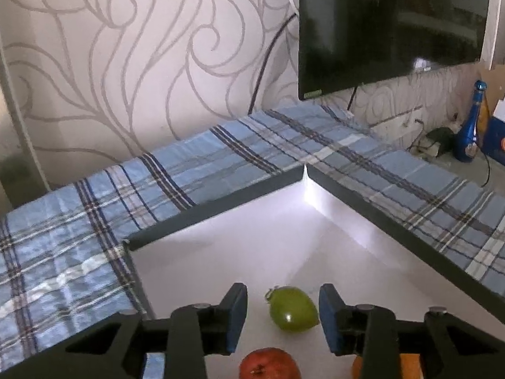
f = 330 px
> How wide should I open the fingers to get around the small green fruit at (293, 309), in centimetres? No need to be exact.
Looks like 3 cm.
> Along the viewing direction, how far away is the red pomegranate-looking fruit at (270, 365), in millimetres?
It's about 158 mm away.
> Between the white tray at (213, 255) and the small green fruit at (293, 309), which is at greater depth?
I'd go with the white tray.
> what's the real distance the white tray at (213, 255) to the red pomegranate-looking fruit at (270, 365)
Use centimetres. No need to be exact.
About 12 cm, straight-line.
